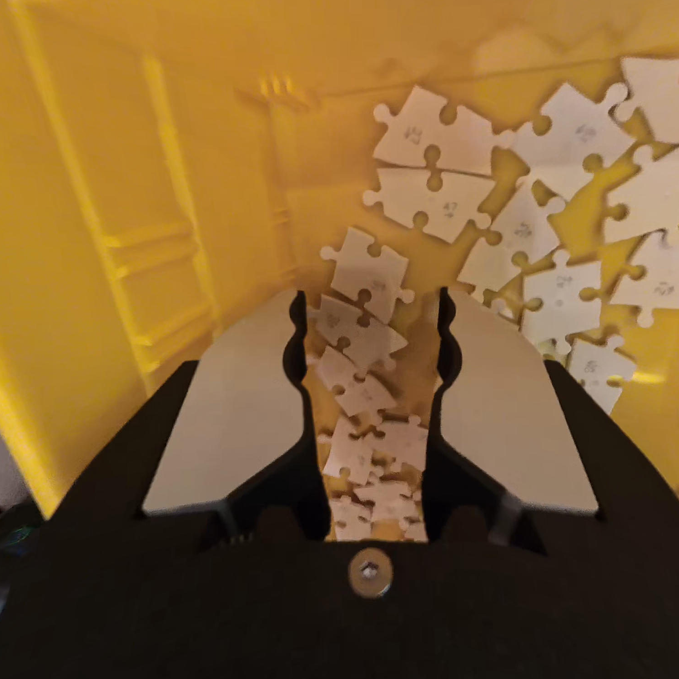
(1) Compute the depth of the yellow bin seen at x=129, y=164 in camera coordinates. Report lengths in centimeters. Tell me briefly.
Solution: Its depth is about 8.5 centimetres.
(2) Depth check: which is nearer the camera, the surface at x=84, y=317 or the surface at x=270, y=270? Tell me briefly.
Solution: The surface at x=84, y=317, I think.
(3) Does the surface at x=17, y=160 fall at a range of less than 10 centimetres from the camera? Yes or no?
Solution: yes
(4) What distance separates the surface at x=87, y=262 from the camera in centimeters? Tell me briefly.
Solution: That's 7.9 centimetres.
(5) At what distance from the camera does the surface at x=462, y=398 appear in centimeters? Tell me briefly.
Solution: I'd estimate 7.9 centimetres.
